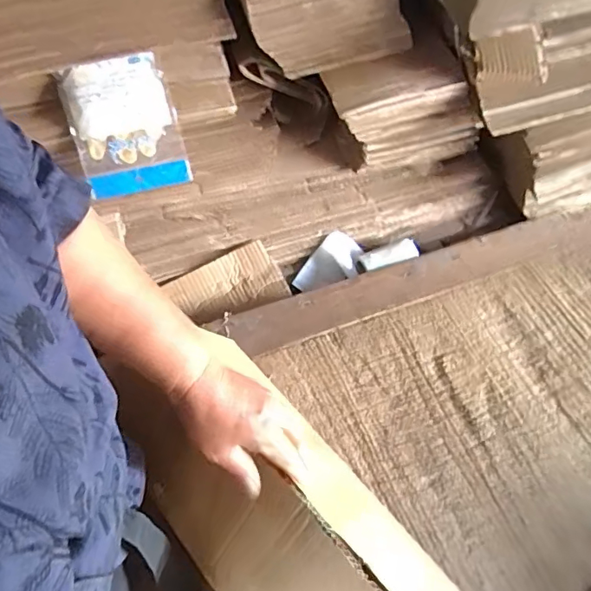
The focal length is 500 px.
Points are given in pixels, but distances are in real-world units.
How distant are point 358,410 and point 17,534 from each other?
22.62 inches

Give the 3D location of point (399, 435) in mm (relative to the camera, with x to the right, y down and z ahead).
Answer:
(145, 196, 699)

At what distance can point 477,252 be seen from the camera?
2.856 ft

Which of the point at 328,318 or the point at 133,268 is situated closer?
the point at 133,268

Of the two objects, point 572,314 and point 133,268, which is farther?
point 572,314

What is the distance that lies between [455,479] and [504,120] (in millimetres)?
527

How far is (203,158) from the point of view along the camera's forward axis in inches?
30.64

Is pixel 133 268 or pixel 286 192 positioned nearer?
pixel 133 268

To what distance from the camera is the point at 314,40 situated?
0.679 meters

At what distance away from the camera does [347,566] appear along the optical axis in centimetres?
43.3

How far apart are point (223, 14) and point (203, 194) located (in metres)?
0.263

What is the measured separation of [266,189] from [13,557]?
2.299 ft

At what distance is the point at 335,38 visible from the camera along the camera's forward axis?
686 millimetres

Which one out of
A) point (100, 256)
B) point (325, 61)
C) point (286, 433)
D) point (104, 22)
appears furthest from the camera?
point (325, 61)

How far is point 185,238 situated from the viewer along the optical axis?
2.685 ft

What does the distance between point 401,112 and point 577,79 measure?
257 mm

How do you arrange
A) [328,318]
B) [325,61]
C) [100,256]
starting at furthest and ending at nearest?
[328,318] > [325,61] > [100,256]

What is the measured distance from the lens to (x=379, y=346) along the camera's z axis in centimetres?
77.7

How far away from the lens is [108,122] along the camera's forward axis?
2.203 ft

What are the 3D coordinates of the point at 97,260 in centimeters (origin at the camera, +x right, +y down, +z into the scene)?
(-15.3, -2.7, 38.6)

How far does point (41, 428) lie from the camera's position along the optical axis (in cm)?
21.0

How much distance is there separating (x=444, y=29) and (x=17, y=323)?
0.727 meters

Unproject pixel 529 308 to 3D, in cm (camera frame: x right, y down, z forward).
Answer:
(38.1, 2.0, 81.2)
